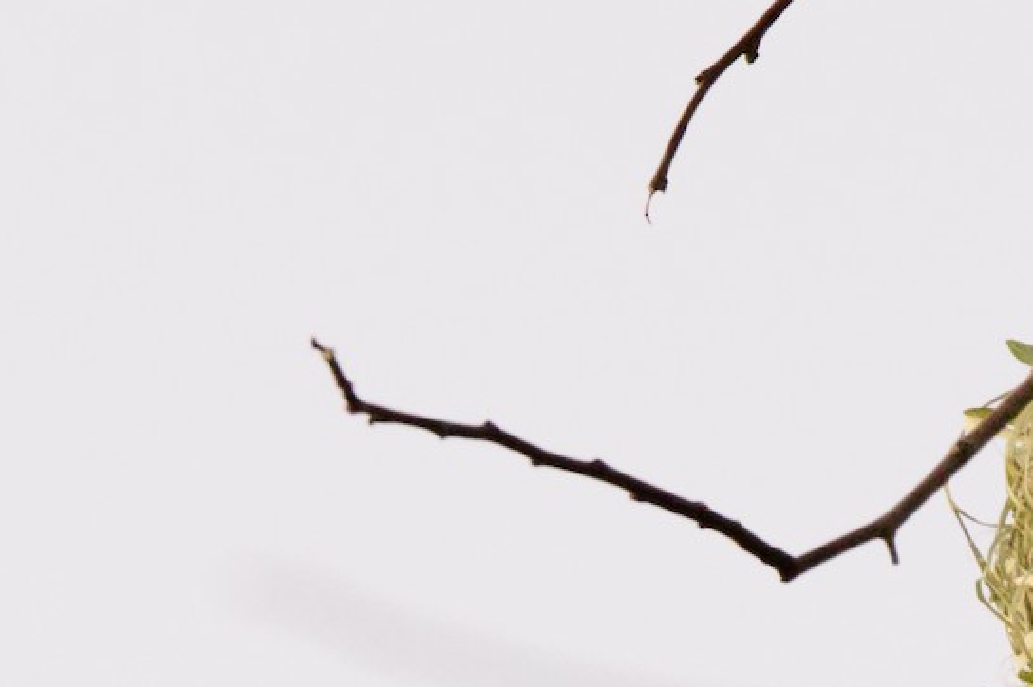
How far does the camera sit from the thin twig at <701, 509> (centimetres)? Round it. 77 centimetres
